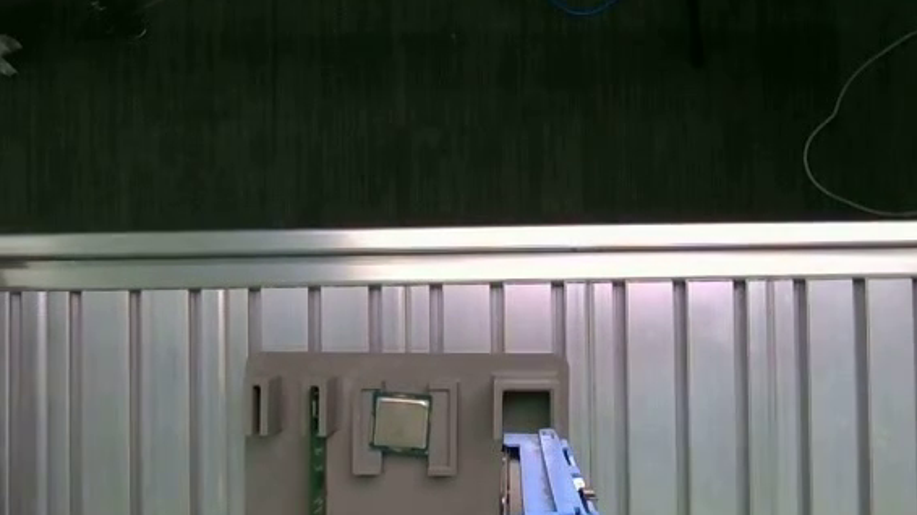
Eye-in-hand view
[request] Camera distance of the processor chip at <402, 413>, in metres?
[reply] About 0.39 m.
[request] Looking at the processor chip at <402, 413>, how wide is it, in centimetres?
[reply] Close to 3 cm.
